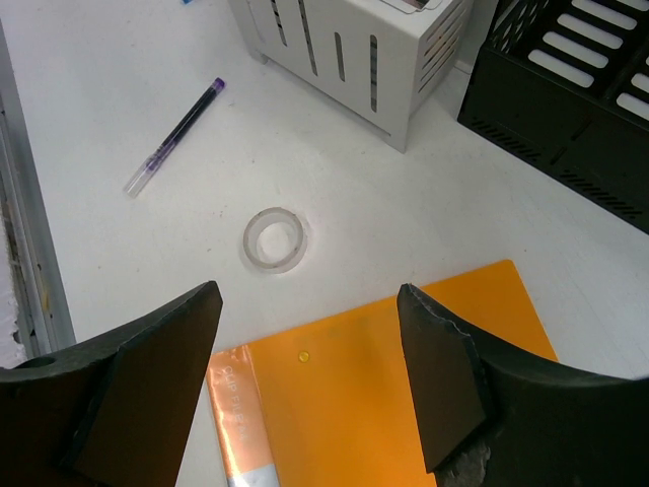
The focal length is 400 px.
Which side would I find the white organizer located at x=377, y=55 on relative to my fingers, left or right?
right
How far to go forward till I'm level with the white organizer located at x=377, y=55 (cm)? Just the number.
18.0
